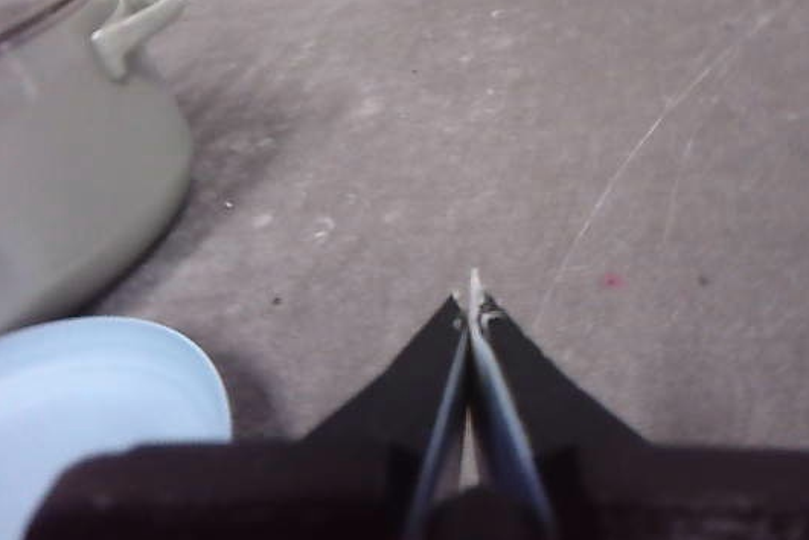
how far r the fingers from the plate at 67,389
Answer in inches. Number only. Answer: 9.7
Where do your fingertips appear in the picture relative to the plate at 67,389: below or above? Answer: above
